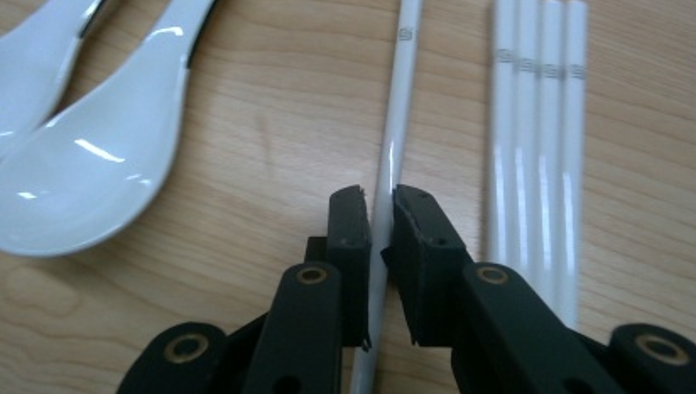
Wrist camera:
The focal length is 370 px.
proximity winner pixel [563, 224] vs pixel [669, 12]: pixel [563, 224]
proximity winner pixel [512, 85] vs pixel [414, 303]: pixel [414, 303]
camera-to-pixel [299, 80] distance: 12.7 centimeters
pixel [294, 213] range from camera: 11.5 centimeters
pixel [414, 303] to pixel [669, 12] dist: 15.4 centimeters
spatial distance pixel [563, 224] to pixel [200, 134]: 11.8 centimeters
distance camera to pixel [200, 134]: 12.1 centimeters
